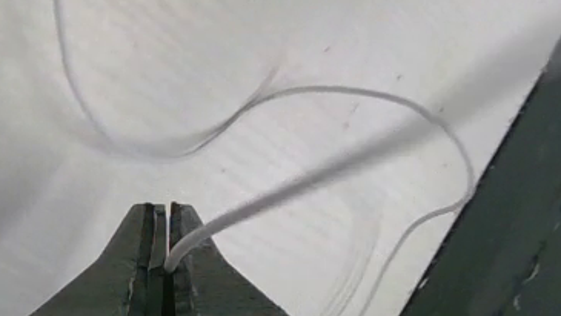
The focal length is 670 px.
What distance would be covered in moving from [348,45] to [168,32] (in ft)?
0.226

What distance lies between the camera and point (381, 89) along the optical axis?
24.3 centimetres

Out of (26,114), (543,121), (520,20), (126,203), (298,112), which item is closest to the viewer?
(26,114)

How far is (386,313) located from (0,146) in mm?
176

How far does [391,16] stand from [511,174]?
0.354 ft

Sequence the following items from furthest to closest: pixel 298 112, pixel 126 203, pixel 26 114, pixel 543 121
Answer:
pixel 543 121 → pixel 298 112 → pixel 126 203 → pixel 26 114

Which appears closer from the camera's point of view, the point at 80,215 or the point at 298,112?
the point at 80,215

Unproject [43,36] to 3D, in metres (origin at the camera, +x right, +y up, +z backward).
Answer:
(-0.061, 0.032, -0.163)

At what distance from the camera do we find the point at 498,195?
0.304m

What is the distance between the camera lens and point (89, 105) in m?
0.176

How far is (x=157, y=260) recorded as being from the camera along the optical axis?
4.09 inches

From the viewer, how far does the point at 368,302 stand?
0.271 m

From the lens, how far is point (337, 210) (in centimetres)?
24.6

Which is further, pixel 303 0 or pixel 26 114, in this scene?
pixel 303 0

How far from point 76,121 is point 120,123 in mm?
13

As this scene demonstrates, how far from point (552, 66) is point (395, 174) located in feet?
0.315

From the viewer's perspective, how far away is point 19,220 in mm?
172

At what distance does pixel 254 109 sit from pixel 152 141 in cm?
3.6

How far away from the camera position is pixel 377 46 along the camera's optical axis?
23.6 cm

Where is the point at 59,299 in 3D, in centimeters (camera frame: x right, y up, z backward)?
(-3.0, -1.9, -8.7)

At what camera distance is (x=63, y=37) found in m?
0.165

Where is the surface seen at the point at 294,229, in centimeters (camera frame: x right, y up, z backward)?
(0.4, -2.4, -23.5)
